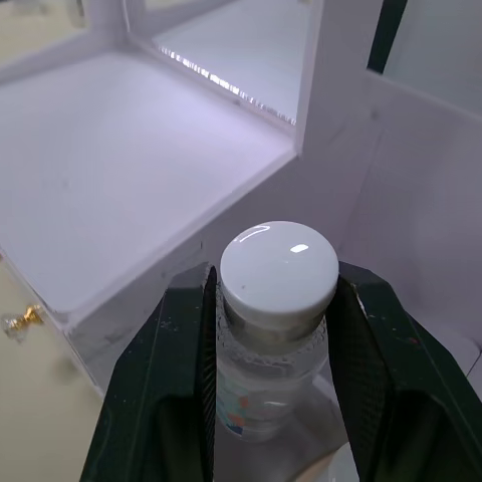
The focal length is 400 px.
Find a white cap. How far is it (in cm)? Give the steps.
Pixel: (279, 266)
Opposite edges: (220, 270), (337, 281)
Size in pixels = sqrt((337 - 220)^2 + (281 - 270)^2) = 118 px
Actual size: about 2.5 cm
Distance from the camera = focal length * actual size / size in pixels = 400 * 2.5 / 118 = 8.5 cm
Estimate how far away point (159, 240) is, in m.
0.143
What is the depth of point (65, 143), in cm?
18.1
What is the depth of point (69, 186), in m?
0.162
